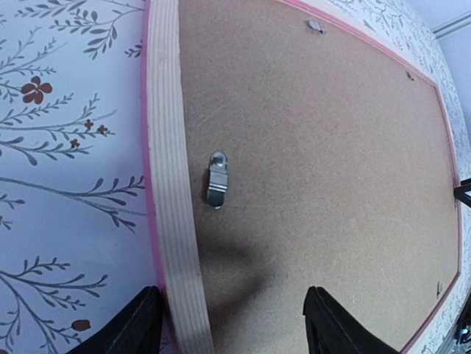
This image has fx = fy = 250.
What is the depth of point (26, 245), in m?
0.07
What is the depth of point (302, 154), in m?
0.14
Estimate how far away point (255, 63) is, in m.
0.13
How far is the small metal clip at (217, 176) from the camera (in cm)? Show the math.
Physical span ≈ 2.6 cm
Endpoints: (215, 209), (220, 151)
Span in the image = √((220 - 215)² + (209 - 151)²) = 58 px
Depth = focal length × physical span / span in the image = 250 × 2.6 / 58 = 11.2 cm
